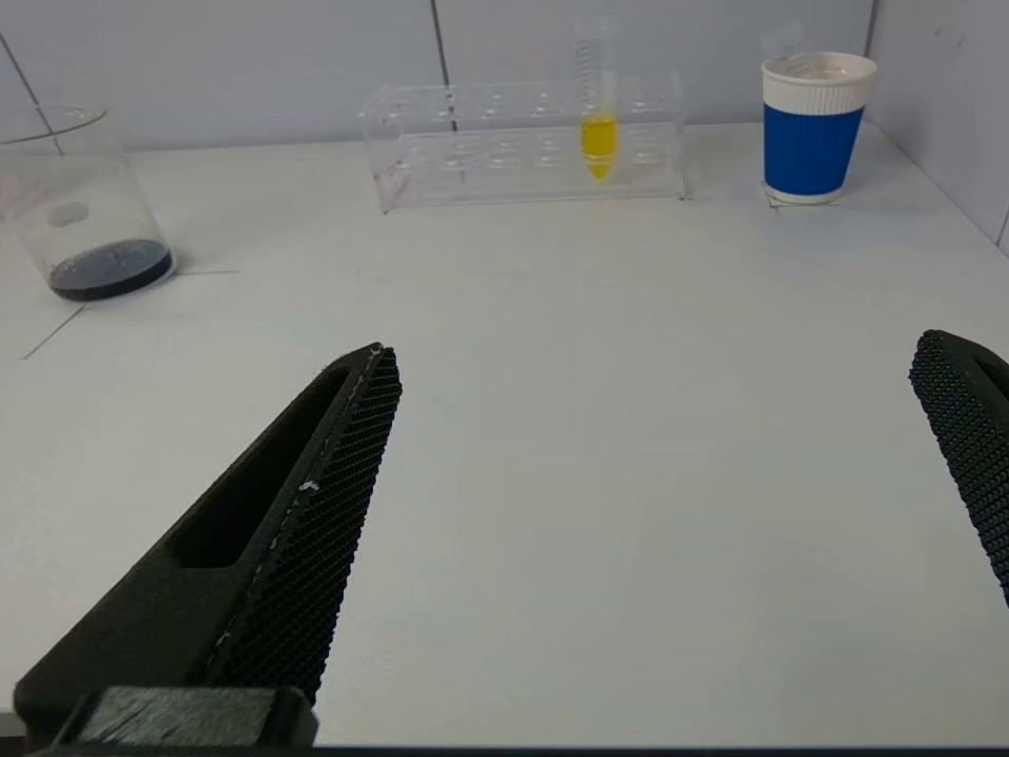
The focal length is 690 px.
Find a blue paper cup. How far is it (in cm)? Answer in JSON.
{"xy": [815, 82], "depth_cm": 44.5}
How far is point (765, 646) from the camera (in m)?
0.231
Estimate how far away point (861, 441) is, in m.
0.308
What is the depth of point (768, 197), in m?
0.519
